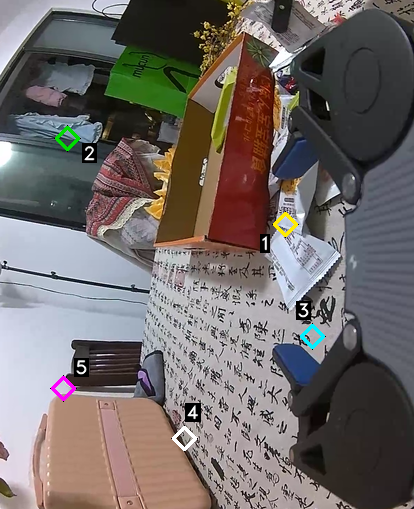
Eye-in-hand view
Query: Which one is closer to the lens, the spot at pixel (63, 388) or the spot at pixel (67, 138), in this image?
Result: The spot at pixel (63, 388)
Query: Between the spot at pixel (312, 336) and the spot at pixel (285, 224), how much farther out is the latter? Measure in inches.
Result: 1.6 inches
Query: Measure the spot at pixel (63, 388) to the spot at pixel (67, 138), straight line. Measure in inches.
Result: 99.3 inches
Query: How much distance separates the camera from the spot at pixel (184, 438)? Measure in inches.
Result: 14.6 inches
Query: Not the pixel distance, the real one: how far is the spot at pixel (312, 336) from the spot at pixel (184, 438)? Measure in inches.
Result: 13.0 inches
